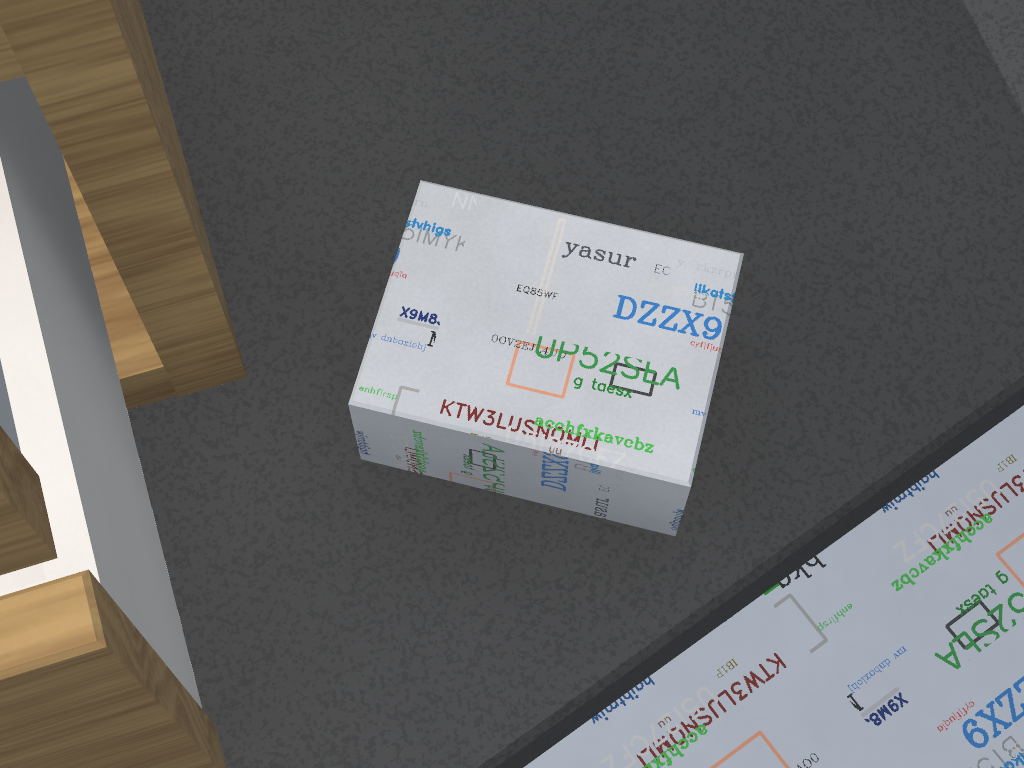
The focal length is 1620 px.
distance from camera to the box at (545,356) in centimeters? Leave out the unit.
35.3
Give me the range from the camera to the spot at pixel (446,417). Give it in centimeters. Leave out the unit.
34.7
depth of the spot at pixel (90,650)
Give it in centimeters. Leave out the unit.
22.9
